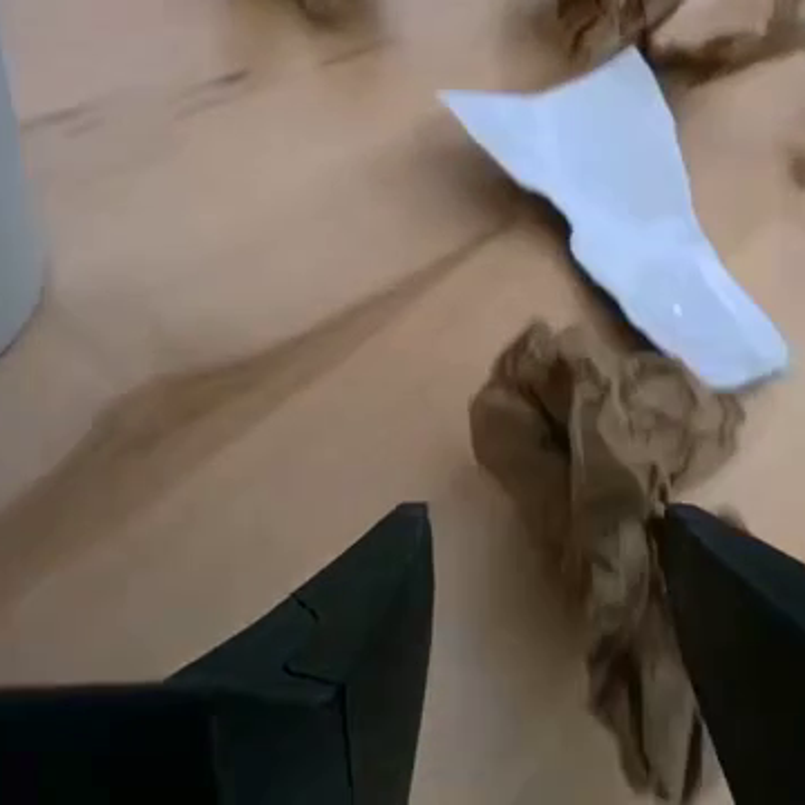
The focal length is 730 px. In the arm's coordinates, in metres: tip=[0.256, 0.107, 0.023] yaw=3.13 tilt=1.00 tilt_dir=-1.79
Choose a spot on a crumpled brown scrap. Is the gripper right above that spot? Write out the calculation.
Crumpled brown scrap: pixel (602, 459)
Going straight down, the gripper lands at: (491, 609)
Offset right in the picture ≈ 0.007 m
Offset up in the picture ≈ 0.012 m
Picture right, in the arm's axes = (cos(yaw), sin(yaw)) = (cos(3.13), sin(3.13)) = (-1.000, 0.012)
Picture up, in the arm's axes = (-sin(yaw), cos(yaw)) = (-0.012, -1.000)
Move = offset right · picture right + offset up · picture up = 0.007 · (-1.000, 0.012) + 0.012 · (-0.012, -1.000) = (-0.007, -0.012) m
Goal = tip + move = (0.256, 0.107) + (-0.007, -0.012) = (0.249, 0.095) m
Distance to move = √((-0.007)² + (-0.012)²) = 0.014 m
Lined up (within 0.02 m)? 0.014 < 0.02, so yes
